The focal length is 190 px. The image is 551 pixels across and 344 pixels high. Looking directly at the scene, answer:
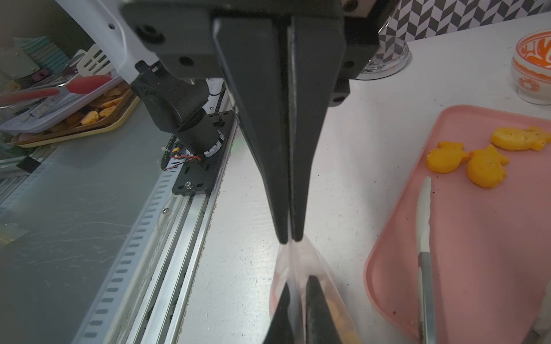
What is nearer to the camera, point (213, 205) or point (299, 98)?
point (299, 98)

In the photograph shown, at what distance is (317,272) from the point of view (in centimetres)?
20.3

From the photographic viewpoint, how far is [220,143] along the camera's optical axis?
357 mm

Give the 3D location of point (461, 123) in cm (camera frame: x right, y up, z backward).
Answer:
(26.3, 7.9, -29.2)

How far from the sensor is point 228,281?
227 mm

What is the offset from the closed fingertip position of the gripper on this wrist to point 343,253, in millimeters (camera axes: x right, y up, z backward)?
(61, -28, -124)

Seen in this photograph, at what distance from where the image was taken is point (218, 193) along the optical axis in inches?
12.05

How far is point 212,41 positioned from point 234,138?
325 millimetres

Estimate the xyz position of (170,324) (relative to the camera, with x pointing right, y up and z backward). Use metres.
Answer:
(-0.131, -0.150, -0.213)

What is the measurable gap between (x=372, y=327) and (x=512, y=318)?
0.112 meters

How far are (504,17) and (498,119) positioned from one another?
1.220ft

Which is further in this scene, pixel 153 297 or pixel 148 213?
pixel 148 213

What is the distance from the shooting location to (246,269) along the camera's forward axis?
0.231 meters

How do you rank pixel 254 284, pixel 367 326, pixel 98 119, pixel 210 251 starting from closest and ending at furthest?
pixel 367 326, pixel 254 284, pixel 210 251, pixel 98 119

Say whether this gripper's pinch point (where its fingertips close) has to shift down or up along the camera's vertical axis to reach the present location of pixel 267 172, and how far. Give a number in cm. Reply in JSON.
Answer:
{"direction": "up", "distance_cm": 5.3}

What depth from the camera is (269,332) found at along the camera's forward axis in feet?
0.208

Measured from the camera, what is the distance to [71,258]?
291mm

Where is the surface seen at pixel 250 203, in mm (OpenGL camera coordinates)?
(-55, -34, -284)

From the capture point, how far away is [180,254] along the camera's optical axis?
26.0 cm

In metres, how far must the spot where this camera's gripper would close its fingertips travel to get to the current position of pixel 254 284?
0.144

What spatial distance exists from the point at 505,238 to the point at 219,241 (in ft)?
1.047

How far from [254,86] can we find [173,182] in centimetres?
33.3

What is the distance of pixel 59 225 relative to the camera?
0.336 meters

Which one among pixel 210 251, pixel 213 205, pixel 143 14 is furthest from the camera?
pixel 213 205

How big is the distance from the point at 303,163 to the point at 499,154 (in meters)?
0.308

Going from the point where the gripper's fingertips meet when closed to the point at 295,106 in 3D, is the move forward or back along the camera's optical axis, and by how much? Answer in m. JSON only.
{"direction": "back", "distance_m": 0.020}

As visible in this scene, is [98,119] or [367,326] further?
[98,119]
